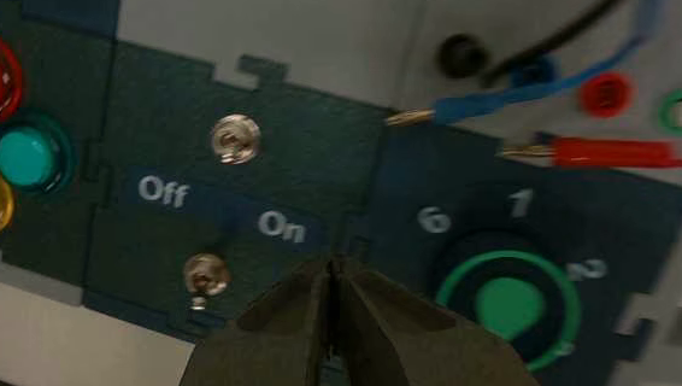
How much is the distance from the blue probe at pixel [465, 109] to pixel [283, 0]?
It's about 0.067 metres.
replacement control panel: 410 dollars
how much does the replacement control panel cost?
it costs 410 dollars.
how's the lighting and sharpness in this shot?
pretty dim and a bit blurry
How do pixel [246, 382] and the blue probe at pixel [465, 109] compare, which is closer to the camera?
The nearer one is pixel [246, 382].
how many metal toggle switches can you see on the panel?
two toggle switches
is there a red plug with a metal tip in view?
yes, there's a red one over on the right side.
